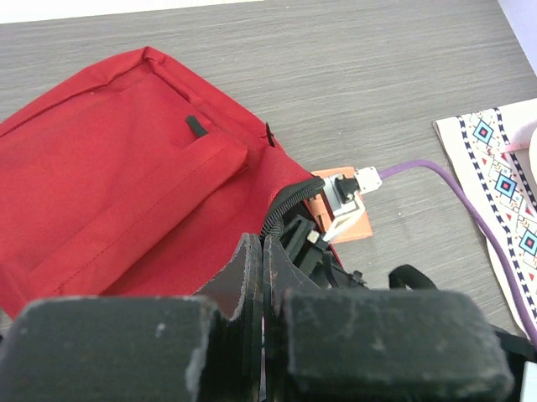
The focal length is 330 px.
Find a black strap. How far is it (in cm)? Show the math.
Location: (195, 125)
Edges: (187, 116), (203, 135)
Apparent size = sqrt((203 - 187)**2 + (135 - 116)**2) = 25 px
Real size ~ 3.0 cm
Distance = focal length * real size / apparent size = 330 * 3.0 / 25 = 39.6 cm
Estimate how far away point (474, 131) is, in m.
0.545
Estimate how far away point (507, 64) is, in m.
0.605
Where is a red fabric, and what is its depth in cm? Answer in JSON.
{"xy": [122, 204], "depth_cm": 35.3}
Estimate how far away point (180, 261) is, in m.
0.395
